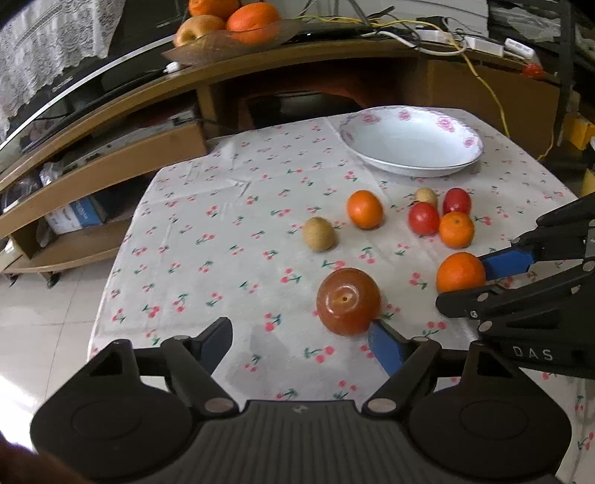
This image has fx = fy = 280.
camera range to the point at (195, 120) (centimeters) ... 35.7
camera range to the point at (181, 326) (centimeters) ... 19.4
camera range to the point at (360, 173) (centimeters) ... 29.8
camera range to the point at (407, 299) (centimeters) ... 18.7
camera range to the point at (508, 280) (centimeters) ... 17.5
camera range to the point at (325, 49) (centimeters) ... 33.2
